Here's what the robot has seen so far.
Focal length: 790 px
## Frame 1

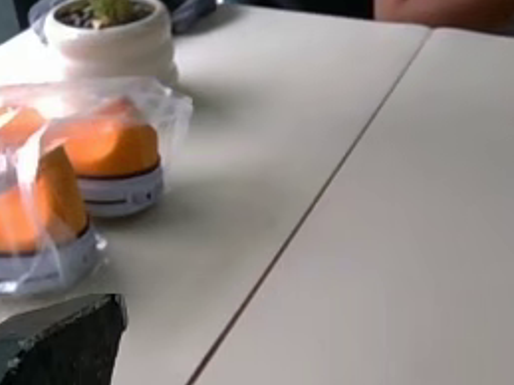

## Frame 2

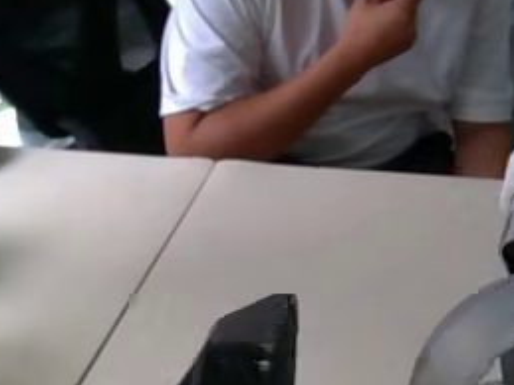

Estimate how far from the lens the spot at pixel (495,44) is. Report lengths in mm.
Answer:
1070mm
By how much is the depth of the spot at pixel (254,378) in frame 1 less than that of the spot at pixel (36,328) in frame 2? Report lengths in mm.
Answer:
138mm
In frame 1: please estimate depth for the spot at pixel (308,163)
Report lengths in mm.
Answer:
557mm
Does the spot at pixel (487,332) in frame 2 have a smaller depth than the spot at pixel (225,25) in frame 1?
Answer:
Yes
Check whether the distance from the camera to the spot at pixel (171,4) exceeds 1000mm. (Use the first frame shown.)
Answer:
No
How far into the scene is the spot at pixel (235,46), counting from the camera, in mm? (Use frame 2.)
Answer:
973mm
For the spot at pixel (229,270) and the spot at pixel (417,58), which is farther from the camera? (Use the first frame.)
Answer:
The spot at pixel (417,58)
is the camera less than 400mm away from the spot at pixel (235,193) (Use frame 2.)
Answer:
No
